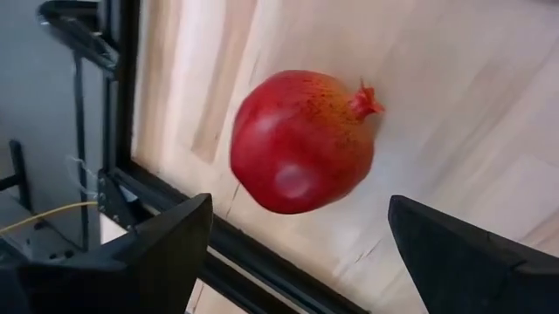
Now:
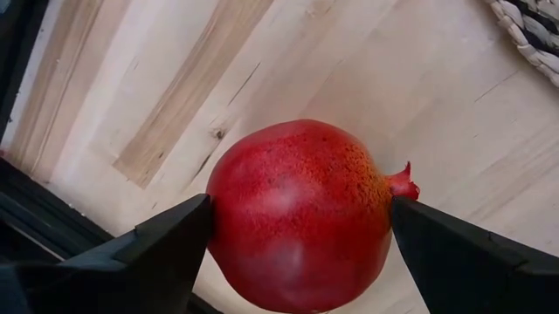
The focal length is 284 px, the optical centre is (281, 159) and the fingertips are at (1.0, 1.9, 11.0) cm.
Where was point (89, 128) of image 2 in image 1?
[173, 128]
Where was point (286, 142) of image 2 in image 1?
[263, 89]
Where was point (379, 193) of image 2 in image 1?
[333, 105]
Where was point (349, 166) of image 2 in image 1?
[303, 90]
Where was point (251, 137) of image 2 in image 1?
[249, 96]
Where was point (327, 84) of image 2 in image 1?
[310, 47]
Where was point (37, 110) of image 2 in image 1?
[145, 124]
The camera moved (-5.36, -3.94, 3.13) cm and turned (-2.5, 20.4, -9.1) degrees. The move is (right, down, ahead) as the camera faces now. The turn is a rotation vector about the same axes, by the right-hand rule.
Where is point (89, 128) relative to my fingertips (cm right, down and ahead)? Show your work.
Match in image 1: (173, 128)
Lens distortion: small
Without the rotation = (173, 128) rotated by (2.5, -20.4, 9.1) degrees = (41, 76)
Disparity in y = 76 - 128 = -52 px
Pixels from centre = 76 - 159 = -83 px
Depth = (focal length * move down - pixels from centre * move ahead) / disparity = (284 * (-3.94) - (-83) * 3.13) / (-52) = (-1118.96 - (-259.79)) / (-52) = -859.17 / (-52) = 16.5 cm
Right of the camera = (x - centre x) * depth / focal length = (89 - 281) * 16.5 / 284 = -11.2 cm
Down from the camera = (y - centre y) * depth / focal length = (128 - 159) * 16.5 / 284 = -1.8 cm
Offset = (right, down, depth) - fingertips = (-11.2, -1.8, 16.5) - (1.0, 1.9, 11.0) = (-12.2, -3.7, 5.5) cm
Between the fingers? no
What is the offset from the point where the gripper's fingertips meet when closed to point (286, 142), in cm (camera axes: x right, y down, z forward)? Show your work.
Match in image 1: (263, 89)
Lens distortion: small
Without the rotation = (263, 89) rotated by (2.5, -20.4, 9.1) degrees = (168, 58)
Disparity in x = 168 - 286 = -118 px
Pixels from centre = 168 - 281 = -113 px
Depth = (focal length * move right - pixels from centre * move ahead) / disparity = (284 * (-5.36) - (-113) * 3.13) / (-118) = (-1522.24 - (-353.69)) / (-118) = -1168.55 / (-118) = 9.9 cm
Right of the camera = (x - centre x) * depth / focal length = (286 - 281) * 9.9 / 284 = 0.2 cm
Down from the camera = (y - centre y) * depth / focal length = (142 - 159) * 9.9 / 284 = -0.6 cm
Offset = (right, down, depth) - fingertips = (0.2, -0.6, 9.9) - (1.0, 1.9, 11.0) = (-0.8, -2.5, -1.1) cm
Between the fingers? no
